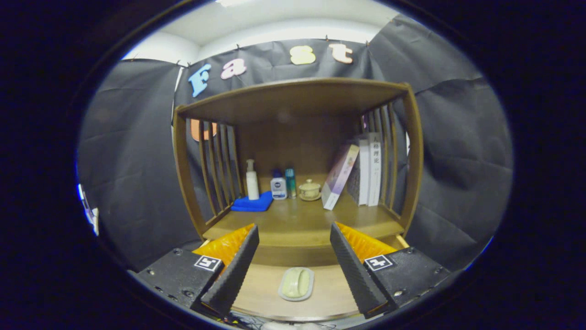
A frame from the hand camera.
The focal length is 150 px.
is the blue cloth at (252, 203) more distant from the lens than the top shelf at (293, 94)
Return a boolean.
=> True
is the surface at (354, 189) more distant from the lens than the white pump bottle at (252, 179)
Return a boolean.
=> False
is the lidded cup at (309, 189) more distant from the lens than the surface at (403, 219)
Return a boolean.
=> True
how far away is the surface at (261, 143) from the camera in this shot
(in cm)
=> 57.1
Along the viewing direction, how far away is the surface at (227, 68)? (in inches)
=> 31.9
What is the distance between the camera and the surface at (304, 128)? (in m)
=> 0.547
